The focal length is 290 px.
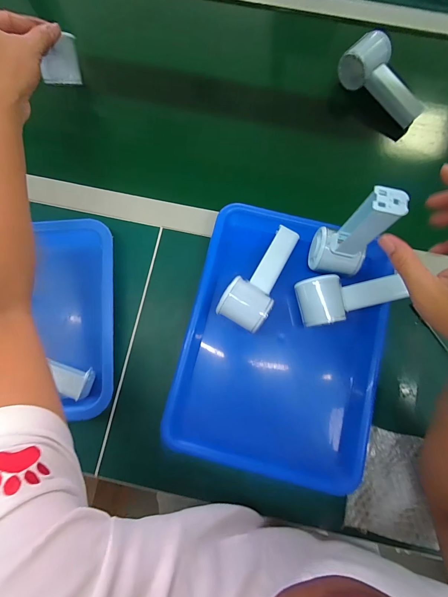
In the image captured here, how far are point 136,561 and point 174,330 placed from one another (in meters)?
0.27

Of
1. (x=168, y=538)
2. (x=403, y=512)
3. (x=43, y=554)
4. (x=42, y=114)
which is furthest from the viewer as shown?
(x=42, y=114)

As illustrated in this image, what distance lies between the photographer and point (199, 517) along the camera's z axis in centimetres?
24.9

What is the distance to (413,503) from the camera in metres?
0.36

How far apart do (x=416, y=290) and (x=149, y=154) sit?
0.83 meters

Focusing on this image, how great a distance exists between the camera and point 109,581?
6.05 inches

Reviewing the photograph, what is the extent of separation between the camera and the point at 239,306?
357 millimetres

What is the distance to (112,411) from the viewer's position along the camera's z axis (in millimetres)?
388

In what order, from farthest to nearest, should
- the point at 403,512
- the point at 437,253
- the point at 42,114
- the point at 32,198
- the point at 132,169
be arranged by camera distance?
the point at 132,169 → the point at 42,114 → the point at 32,198 → the point at 403,512 → the point at 437,253

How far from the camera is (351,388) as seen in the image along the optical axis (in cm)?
38.0

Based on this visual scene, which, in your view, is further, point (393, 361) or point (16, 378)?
point (393, 361)

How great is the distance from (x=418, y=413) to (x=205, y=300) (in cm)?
32.0

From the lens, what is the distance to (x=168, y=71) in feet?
2.46

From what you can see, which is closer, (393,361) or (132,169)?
(393,361)

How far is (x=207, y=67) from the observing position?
0.74m

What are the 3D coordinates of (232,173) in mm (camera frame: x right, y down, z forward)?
(25, -364, 847)

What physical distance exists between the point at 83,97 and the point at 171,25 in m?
0.27

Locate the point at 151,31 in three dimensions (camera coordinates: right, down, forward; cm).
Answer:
(-17.1, -63.0, 68.6)

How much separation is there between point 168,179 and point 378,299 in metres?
0.74

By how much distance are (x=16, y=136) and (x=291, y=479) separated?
516 millimetres

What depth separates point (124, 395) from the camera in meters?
0.39

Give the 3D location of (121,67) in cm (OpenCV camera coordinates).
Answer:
(-25.4, -57.5, 72.3)

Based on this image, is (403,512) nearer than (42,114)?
Yes
